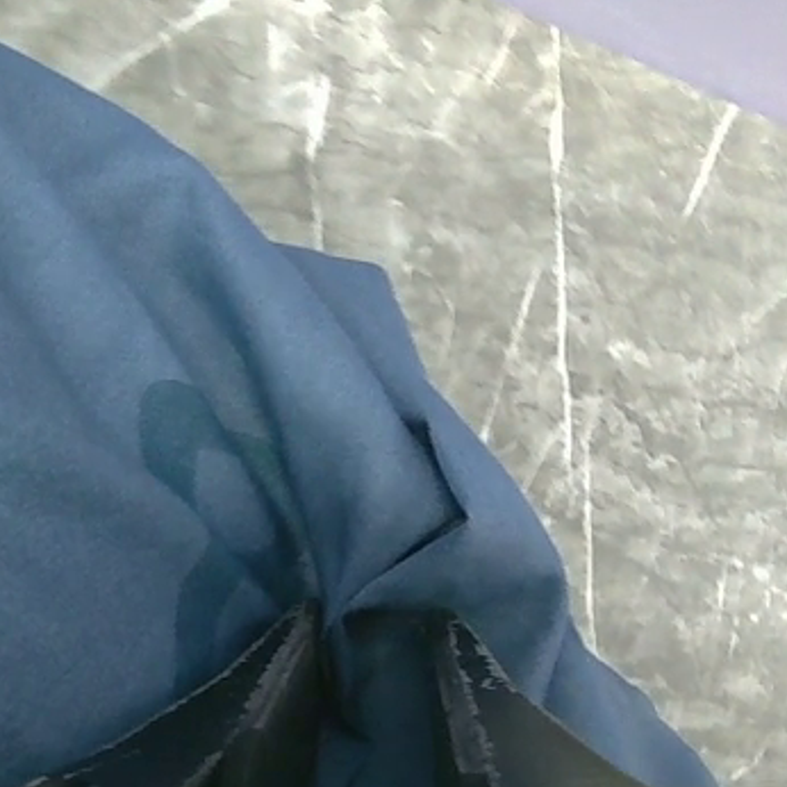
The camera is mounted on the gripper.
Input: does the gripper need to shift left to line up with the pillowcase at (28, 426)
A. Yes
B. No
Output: A
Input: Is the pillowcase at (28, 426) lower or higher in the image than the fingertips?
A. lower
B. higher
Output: B
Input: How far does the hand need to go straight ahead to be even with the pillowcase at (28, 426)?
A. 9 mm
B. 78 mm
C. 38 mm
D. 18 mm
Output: C
